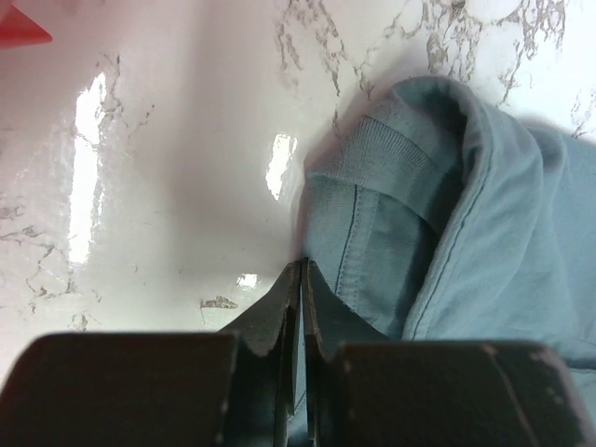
Give me the depth of the spot at pixel (567, 208). Give it in cm.
17.7
Find the distance between the spot at pixel (331, 72) and the spot at pixel (328, 35). Give it in cm.
1.1
What's the distance from my viewpoint to the spot at pixel (153, 321), in cm?
14.3
How far is the spot at pixel (328, 35) from where the picture was taken, in cm?
11.5
How much extra depth does the spot at pixel (409, 312) have over the spot at pixel (239, 164), in cm?
2.8
please estimate depth for the spot at pixel (331, 72)
Give it in cm.
12.1
I need the actual distance from the spot at pixel (409, 312) to the spot at pixel (239, 164), not the on-screen one. Give it in cm.
9.2
Report the depth value at the spot at pixel (550, 272). Give it in cm.
18.5
